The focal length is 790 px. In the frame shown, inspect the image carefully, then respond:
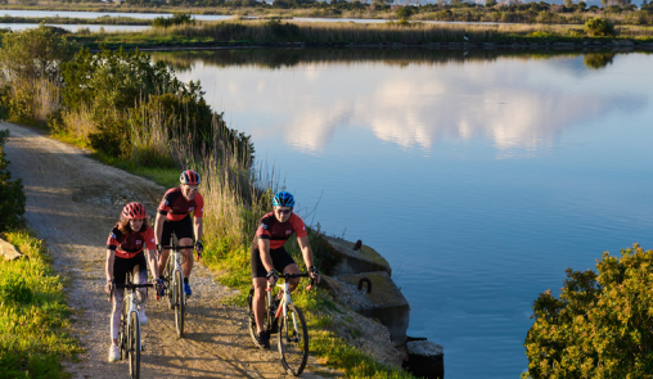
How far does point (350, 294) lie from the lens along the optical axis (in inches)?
456

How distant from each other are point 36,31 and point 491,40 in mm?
50132

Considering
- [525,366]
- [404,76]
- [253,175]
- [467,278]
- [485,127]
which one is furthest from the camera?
[404,76]

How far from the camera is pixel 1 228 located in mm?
13594

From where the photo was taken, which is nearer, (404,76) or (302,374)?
(302,374)

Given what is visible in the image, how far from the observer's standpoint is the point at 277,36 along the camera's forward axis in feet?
228

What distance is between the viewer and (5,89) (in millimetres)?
29145

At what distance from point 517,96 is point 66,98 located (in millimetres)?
21762

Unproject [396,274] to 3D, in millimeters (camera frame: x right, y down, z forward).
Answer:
(1335, 1589, 14853)

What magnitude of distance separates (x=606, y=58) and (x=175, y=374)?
60121 millimetres

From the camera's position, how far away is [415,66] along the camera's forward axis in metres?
55.5

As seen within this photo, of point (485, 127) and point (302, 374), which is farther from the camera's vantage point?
point (485, 127)

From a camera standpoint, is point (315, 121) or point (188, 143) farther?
point (315, 121)

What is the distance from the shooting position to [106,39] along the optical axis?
196ft

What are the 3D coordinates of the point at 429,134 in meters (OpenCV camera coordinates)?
(3.90, -2.07, 29.36)

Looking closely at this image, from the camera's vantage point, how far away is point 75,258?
12.7m

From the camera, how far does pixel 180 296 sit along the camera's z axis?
921 centimetres

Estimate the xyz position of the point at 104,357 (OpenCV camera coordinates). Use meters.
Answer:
(-2.29, 1.76, 8.69)

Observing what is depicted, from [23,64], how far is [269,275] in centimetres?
2506

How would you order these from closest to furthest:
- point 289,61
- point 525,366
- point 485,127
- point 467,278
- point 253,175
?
point 525,366 → point 467,278 → point 253,175 → point 485,127 → point 289,61

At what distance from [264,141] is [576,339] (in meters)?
21.7

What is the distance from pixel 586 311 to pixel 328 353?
9.42ft

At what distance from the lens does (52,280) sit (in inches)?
436
